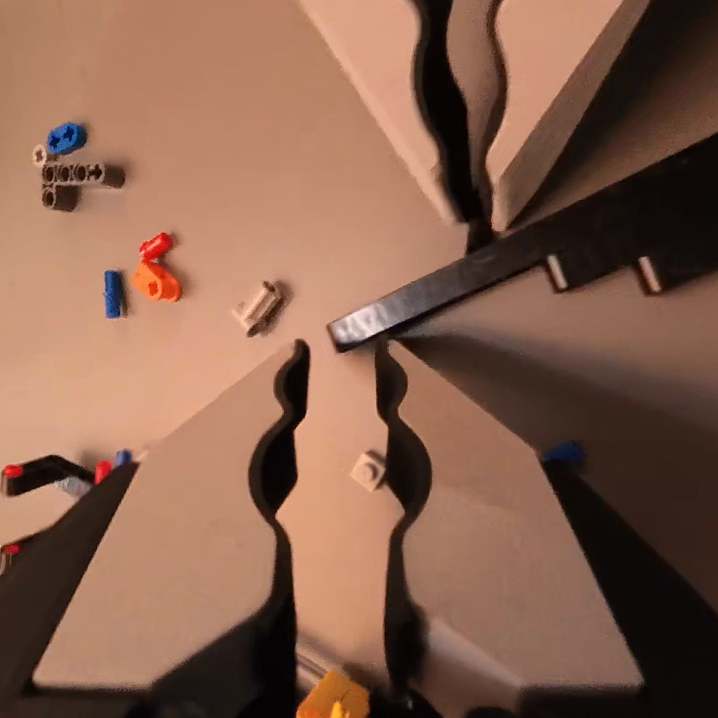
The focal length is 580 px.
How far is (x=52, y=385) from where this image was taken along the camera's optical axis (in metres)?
0.22

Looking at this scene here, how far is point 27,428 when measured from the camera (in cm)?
22.8

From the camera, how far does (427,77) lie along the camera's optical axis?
0.11 meters

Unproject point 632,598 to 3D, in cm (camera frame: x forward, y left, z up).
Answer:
(7.1, -3.4, -3.0)

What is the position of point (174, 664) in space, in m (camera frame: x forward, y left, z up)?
(0.061, 0.021, -0.034)

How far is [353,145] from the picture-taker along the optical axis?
15.8 centimetres

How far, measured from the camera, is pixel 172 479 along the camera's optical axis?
8.8 centimetres

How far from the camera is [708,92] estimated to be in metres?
0.12

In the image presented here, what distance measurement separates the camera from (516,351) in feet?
0.47

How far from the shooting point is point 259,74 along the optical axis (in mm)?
170

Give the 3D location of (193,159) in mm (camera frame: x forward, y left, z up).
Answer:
(182, 51, 60)

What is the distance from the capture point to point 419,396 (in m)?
0.11
